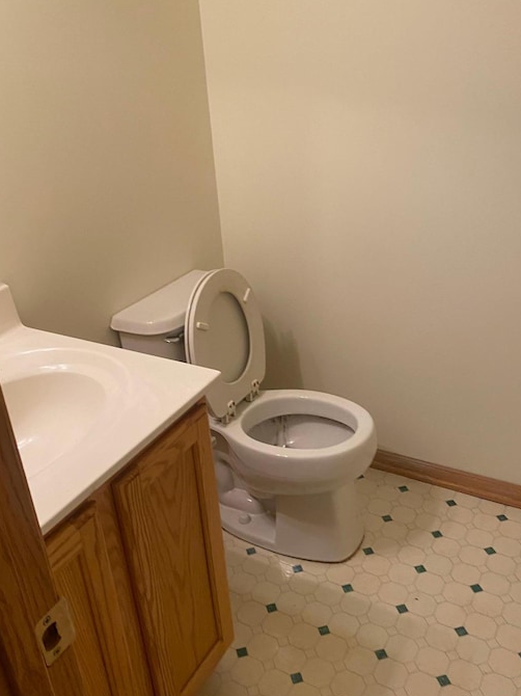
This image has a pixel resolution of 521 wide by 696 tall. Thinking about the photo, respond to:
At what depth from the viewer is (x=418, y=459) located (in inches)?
87.4

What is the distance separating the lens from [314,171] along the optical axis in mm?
1980

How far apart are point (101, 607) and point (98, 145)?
110 centimetres

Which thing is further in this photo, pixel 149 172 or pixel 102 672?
pixel 149 172

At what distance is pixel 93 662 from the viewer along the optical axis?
109 cm

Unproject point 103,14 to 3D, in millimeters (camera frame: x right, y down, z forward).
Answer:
(-385, -818, 1573)

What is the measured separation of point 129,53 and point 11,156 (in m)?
0.47

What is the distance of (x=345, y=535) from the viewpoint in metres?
1.90

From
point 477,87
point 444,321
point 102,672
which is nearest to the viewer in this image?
point 102,672

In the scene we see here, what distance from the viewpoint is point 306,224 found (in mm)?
2068

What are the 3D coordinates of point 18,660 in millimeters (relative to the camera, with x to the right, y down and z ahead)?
(-208, 267, 557)

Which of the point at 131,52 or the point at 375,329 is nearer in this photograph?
the point at 131,52

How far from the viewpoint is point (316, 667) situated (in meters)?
1.63

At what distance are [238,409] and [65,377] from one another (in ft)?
2.29

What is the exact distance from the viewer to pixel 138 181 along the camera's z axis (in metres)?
1.79

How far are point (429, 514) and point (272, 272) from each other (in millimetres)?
940

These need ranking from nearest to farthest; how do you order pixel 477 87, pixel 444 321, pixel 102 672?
1. pixel 102 672
2. pixel 477 87
3. pixel 444 321

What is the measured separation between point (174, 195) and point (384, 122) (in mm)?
648

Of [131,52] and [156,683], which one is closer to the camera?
[156,683]

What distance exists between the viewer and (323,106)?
74.1 inches

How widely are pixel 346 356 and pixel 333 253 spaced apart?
1.18 feet

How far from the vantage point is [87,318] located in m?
1.71

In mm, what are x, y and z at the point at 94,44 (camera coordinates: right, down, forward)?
(-404, -741, 1567)
